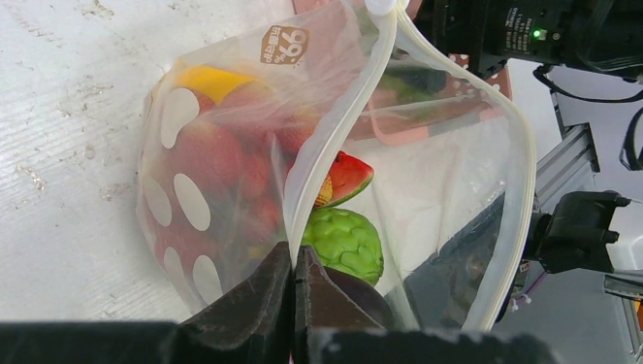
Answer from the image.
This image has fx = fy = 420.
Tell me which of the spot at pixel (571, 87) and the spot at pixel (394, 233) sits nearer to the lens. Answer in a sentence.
I'd say the spot at pixel (394, 233).

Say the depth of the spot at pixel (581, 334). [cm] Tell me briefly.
72.3 centimetres.

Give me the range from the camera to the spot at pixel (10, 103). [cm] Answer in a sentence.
It's 27.5 centimetres away.

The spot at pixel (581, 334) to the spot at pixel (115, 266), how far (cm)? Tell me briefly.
76.3 centimetres or so.

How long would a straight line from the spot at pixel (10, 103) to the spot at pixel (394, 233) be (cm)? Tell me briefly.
About 27.0 centimetres apart.

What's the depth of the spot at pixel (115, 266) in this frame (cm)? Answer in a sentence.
It's roughly 30.7 centimetres from the lens.

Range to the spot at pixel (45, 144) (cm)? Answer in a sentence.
It's roughly 28.6 centimetres from the lens.

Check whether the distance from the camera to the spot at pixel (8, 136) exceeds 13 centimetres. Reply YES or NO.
YES.

